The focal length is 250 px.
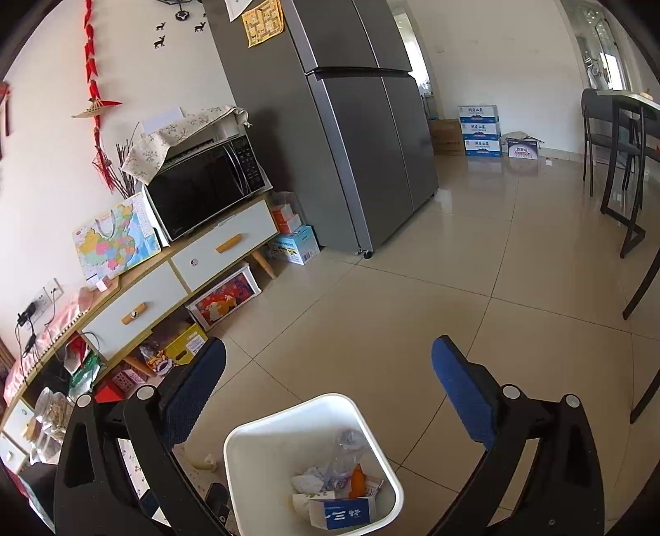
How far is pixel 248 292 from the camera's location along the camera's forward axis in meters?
1.107

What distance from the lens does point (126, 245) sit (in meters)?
0.801

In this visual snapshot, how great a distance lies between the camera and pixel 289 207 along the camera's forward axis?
1190mm

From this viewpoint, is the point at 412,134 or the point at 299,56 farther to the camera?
the point at 412,134

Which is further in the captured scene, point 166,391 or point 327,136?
point 327,136

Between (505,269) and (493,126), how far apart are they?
1973mm

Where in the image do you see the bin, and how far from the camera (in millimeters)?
(264,429), 331 millimeters

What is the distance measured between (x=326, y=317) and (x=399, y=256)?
416 mm

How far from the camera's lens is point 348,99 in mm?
800

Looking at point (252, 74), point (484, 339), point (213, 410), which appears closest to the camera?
point (484, 339)

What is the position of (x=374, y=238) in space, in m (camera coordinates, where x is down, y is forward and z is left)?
(-0.131, 1.058, -0.185)

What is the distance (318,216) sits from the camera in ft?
3.803

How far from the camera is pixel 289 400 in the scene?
0.637m

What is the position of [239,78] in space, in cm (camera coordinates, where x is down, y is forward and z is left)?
(-93.0, 92.0, 44.1)

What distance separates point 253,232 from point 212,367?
101.2 cm

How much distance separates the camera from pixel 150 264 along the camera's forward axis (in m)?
0.784

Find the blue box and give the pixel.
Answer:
(344, 513)

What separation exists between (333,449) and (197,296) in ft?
2.716

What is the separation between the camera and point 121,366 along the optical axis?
0.761m
